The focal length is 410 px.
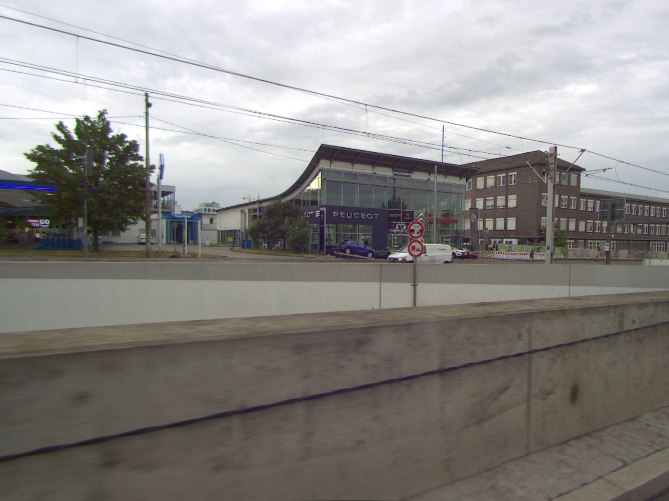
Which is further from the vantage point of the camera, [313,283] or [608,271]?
[608,271]

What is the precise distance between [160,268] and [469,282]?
10623 mm

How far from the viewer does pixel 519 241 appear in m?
60.9

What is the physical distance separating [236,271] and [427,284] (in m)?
6.67

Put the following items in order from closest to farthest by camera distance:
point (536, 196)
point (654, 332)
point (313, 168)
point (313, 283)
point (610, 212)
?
1. point (654, 332)
2. point (313, 283)
3. point (313, 168)
4. point (610, 212)
5. point (536, 196)

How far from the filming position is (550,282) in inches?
696

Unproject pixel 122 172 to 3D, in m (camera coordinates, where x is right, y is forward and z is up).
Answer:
(-15.91, 31.74, 5.66)

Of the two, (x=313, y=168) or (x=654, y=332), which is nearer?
(x=654, y=332)

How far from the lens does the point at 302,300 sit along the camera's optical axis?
12131 millimetres

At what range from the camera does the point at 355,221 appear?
162ft

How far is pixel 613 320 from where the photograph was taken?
322cm

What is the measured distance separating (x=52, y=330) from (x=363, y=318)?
26.6 ft

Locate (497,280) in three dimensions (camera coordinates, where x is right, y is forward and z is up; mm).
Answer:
(6518, 16120, -1149)

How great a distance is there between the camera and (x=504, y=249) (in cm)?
5668

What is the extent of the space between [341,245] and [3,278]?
3553 cm

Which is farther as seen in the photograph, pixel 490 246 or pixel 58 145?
pixel 490 246

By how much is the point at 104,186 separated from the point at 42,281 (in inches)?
924

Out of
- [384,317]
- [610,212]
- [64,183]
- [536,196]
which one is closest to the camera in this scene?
[384,317]

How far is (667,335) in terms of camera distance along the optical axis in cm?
369

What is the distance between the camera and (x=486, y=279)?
51.7 feet

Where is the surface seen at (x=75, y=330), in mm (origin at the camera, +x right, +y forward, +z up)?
(-5843, 9570, -1737)

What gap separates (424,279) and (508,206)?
64144 millimetres

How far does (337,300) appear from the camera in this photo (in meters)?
12.7
